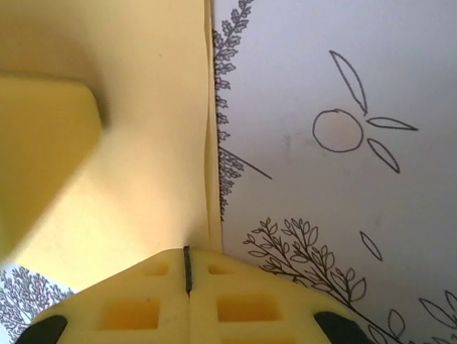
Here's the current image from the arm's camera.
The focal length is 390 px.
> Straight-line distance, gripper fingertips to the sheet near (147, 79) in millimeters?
About 46mm.
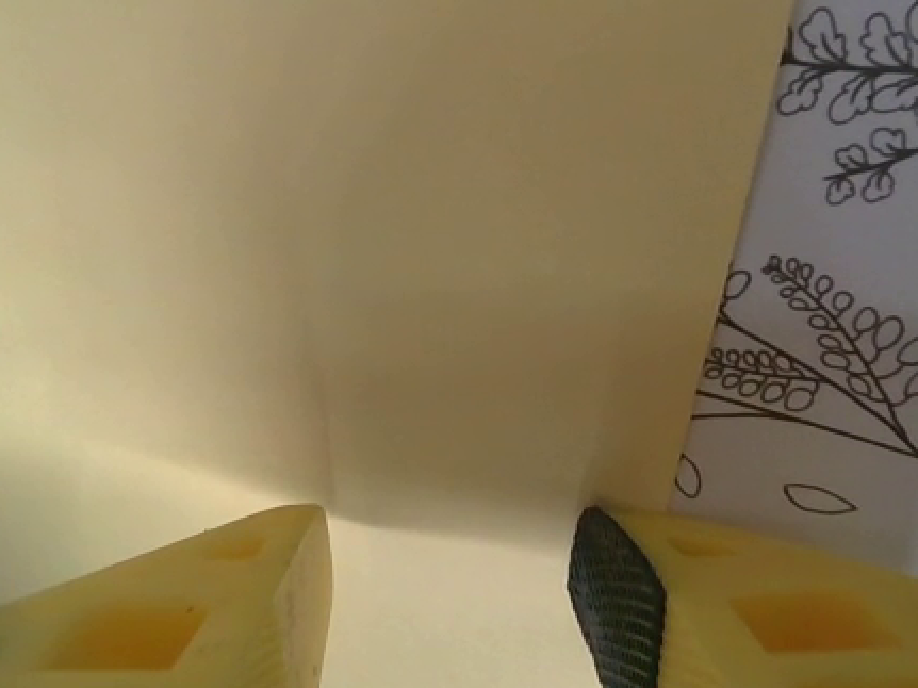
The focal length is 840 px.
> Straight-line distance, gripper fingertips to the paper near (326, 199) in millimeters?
About 41mm.
